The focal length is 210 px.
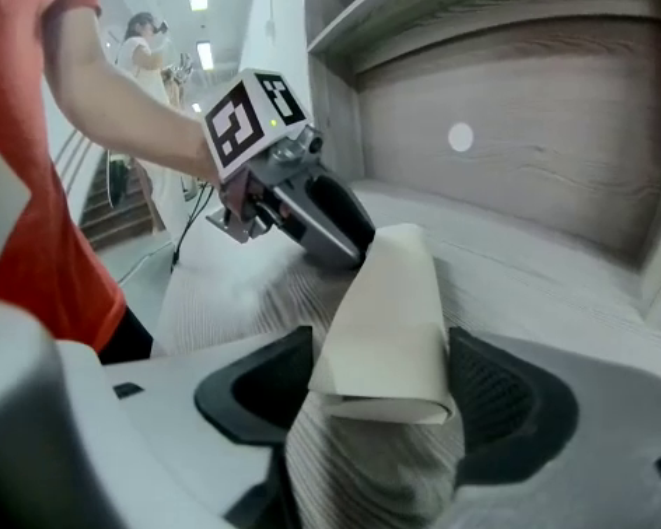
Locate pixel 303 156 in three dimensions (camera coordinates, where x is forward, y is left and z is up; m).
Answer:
(0.193, 0.030, 0.105)

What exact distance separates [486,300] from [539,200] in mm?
204

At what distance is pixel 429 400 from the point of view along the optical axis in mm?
71

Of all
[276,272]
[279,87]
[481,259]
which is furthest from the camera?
[276,272]

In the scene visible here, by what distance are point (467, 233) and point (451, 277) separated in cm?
10.1

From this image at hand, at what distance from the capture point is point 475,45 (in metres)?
0.157

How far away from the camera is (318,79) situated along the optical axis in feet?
1.280

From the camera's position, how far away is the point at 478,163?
259 millimetres

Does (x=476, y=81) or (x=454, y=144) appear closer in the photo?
(x=476, y=81)

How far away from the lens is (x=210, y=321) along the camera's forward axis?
0.192m

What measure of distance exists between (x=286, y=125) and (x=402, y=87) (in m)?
0.345

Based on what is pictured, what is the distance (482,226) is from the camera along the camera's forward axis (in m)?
0.237

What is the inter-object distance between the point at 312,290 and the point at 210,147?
0.155 metres

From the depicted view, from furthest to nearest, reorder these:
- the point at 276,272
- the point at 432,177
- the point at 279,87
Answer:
the point at 432,177 → the point at 276,272 → the point at 279,87

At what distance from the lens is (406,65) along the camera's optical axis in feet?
0.921

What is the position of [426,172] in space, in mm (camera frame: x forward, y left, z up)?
(370, -192, 185)

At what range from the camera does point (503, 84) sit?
161 millimetres

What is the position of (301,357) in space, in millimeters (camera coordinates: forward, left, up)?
(92, 13, -40)

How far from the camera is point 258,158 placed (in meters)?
0.159

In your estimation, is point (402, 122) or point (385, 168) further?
point (385, 168)

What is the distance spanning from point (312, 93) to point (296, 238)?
0.431 m

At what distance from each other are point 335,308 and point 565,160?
12.75 inches
